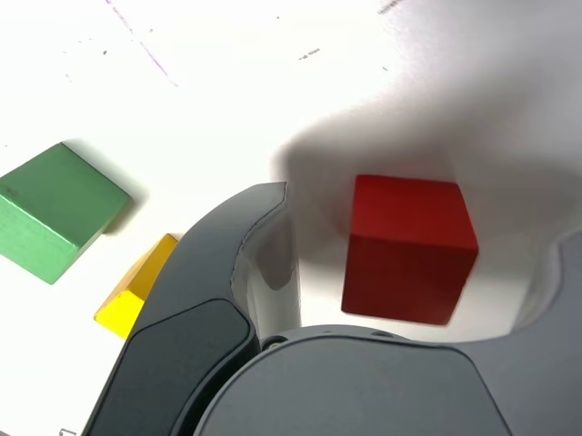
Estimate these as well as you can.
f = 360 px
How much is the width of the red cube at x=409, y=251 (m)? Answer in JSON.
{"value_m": 0.039}
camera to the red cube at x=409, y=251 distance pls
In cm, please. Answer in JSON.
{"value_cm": 11.4}
